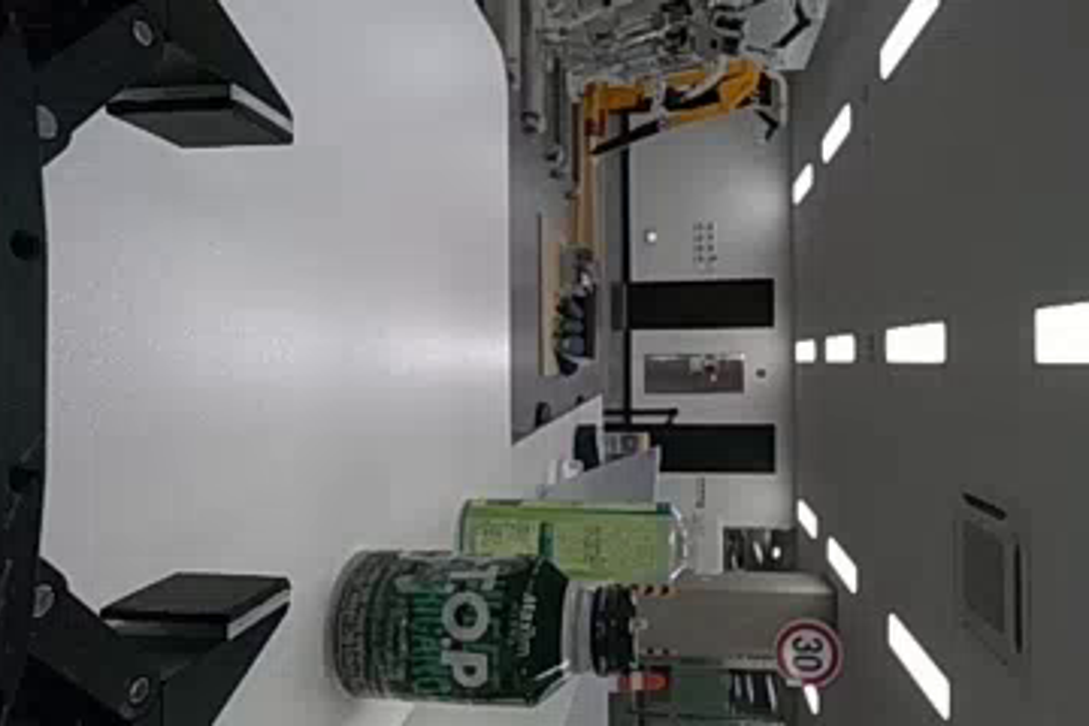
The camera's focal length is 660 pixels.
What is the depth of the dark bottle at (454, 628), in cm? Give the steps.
Real span ~ 13.3 cm
Opposite edges: (331, 623), (633, 636)
Span in pixels = sqrt((633 - 331)**2 + (636 - 623)**2) = 302 px
Distance from the camera = focal length * real span / span in pixels = 660 * 13.3 / 302 = 29.1 cm
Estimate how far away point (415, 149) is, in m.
0.418
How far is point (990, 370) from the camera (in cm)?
393.1
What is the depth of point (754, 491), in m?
11.277
